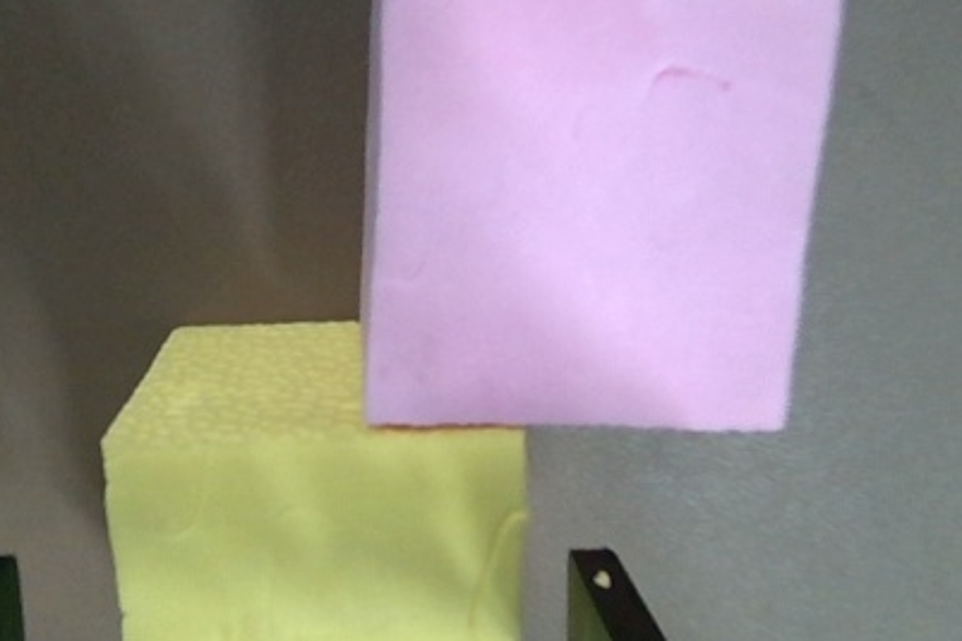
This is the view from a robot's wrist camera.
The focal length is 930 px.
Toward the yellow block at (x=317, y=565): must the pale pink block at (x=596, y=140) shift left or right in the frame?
left

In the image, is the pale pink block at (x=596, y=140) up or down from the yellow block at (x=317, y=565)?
up

